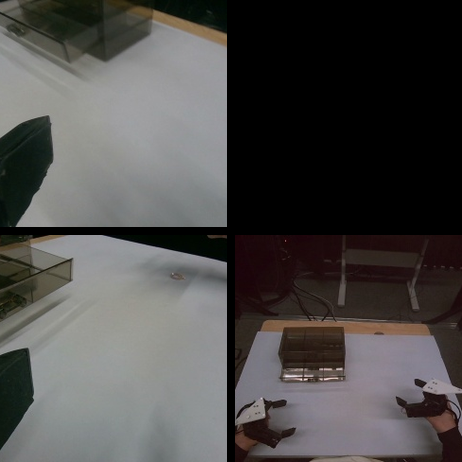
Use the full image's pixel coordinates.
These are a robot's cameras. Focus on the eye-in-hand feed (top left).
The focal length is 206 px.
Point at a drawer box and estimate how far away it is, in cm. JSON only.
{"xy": [79, 23], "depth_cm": 32.5}
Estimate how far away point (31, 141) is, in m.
0.073
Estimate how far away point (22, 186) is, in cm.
6.7
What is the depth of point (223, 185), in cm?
19.7
